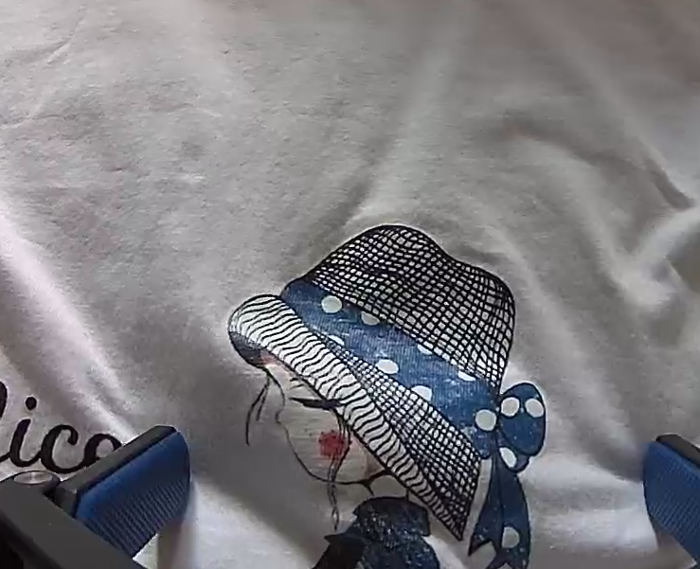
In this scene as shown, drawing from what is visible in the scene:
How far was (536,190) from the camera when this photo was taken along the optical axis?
0.551ft

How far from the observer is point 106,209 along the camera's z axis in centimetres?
17.2

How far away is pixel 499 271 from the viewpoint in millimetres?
160

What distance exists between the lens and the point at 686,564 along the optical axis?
0.419 ft

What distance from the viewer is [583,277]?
0.517ft

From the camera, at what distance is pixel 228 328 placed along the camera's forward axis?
0.16 meters

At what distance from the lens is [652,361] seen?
14.7 centimetres

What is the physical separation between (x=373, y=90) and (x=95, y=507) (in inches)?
5.04

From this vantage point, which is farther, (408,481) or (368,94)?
(368,94)

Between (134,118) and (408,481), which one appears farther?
(134,118)

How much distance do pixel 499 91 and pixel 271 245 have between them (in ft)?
0.24

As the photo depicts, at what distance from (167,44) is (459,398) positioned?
5.21 inches

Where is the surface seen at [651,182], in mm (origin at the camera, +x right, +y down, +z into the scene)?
(75, -26, 164)

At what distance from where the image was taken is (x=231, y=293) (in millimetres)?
160

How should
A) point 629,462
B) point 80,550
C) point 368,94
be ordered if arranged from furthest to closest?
1. point 368,94
2. point 629,462
3. point 80,550

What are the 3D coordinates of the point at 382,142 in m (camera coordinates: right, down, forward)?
(0.008, -0.036, 0.177)

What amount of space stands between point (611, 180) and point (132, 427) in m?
0.13

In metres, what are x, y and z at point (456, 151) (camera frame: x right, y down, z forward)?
(0.026, -0.034, 0.174)

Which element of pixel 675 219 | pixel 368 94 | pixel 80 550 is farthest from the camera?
pixel 368 94

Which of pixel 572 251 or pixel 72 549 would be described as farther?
pixel 572 251

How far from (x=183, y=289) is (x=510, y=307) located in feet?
0.25

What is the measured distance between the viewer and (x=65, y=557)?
72mm
